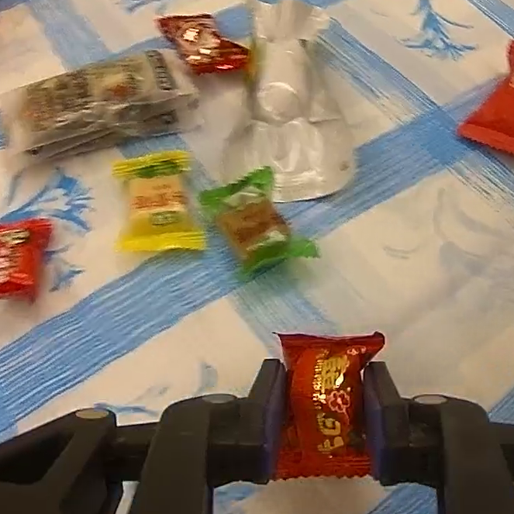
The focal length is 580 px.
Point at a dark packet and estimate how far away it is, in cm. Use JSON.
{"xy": [102, 104], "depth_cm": 22.2}
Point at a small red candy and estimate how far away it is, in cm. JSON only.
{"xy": [327, 408], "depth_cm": 13.4}
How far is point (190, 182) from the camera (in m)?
0.23
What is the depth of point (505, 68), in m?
0.29
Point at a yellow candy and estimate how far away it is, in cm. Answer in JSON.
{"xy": [156, 202], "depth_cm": 20.8}
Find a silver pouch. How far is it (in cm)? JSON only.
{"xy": [287, 114], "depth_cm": 23.3}
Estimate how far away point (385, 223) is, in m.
0.23
